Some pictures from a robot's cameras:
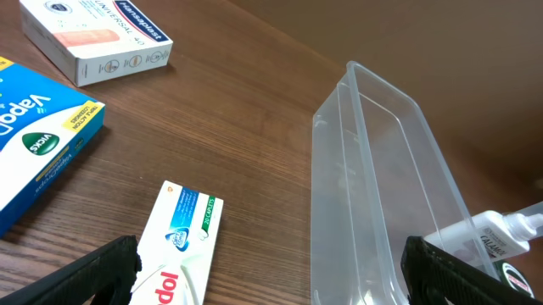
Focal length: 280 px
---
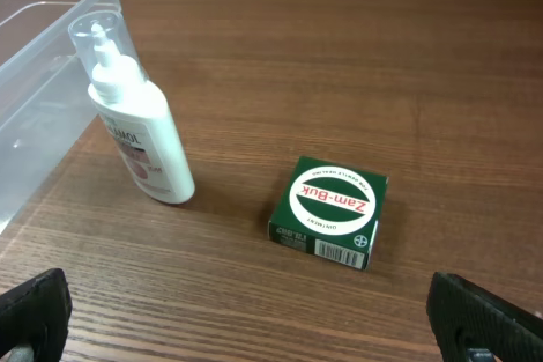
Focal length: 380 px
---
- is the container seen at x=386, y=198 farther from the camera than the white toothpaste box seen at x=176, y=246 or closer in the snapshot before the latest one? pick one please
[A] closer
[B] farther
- B
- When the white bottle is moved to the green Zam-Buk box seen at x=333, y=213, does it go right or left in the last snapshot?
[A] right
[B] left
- A
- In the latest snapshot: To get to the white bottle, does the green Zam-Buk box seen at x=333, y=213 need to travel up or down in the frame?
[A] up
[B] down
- A
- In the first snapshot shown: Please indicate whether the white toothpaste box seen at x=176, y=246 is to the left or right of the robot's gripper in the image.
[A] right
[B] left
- B
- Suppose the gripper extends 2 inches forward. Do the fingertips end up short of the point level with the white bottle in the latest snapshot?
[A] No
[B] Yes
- B
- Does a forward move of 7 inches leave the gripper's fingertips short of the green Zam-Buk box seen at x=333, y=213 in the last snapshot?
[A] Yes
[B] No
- B
